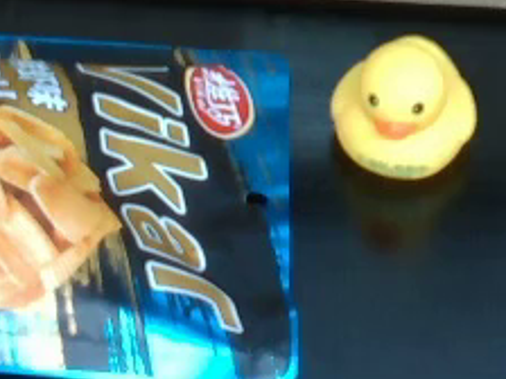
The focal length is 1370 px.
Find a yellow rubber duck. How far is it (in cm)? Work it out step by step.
Position in the image: (405, 111)
Opposite edges: (350, 157), (457, 70)
Size in pixels = sqrt((457 - 350)**2 + (157 - 70)**2) = 138 px
Actual size ~ 4.5 cm
Depth = focal length * actual size / size in pixels = 1370 * 4.5 / 138 = 44.7 cm
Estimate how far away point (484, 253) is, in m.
0.430
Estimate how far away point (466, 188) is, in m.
0.448
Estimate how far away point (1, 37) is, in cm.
46.6
